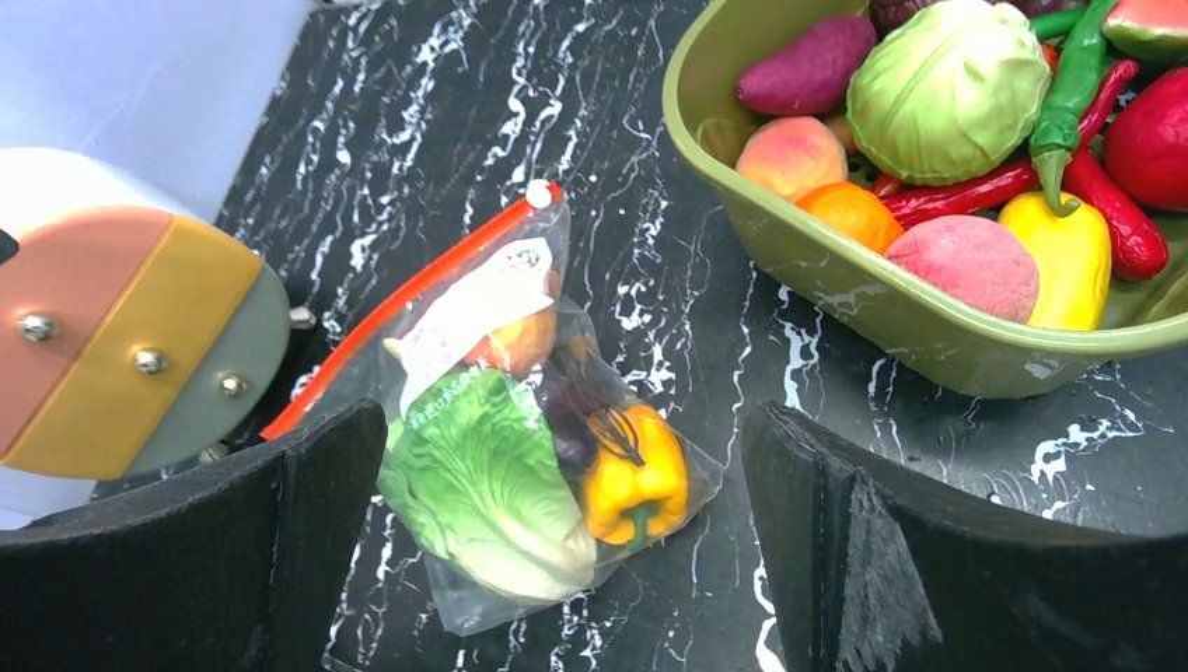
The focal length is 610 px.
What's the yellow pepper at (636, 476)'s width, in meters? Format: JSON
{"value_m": 0.063}

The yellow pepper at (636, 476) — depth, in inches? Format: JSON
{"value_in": 14.3}

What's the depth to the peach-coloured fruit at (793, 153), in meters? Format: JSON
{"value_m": 0.378}

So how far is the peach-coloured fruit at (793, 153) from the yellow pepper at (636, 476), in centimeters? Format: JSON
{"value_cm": 22.2}

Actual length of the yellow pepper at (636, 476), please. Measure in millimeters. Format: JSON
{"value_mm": 93}

